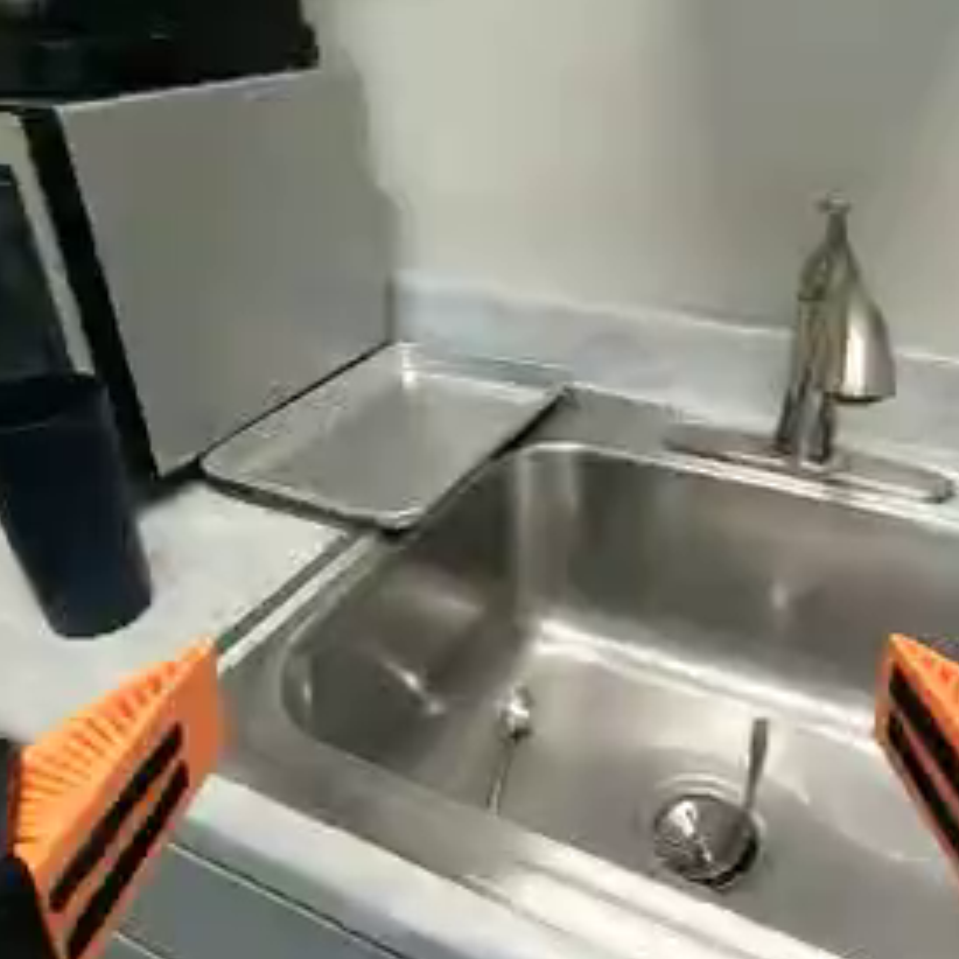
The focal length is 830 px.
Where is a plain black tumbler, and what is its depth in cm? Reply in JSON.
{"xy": [40, 435], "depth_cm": 49.9}
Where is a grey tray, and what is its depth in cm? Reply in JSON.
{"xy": [390, 435], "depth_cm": 81.5}
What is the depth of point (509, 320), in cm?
92.8
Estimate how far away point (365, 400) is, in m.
0.886
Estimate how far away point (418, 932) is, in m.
0.401
